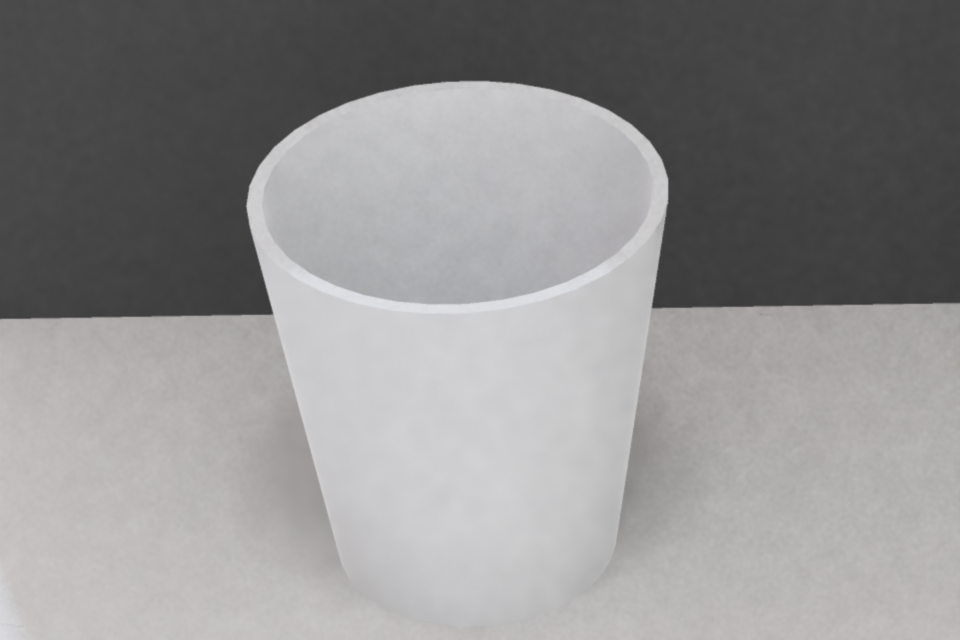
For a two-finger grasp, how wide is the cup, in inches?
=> Around 2.9 in across.
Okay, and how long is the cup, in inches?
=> Somewhere around 4.3 in.
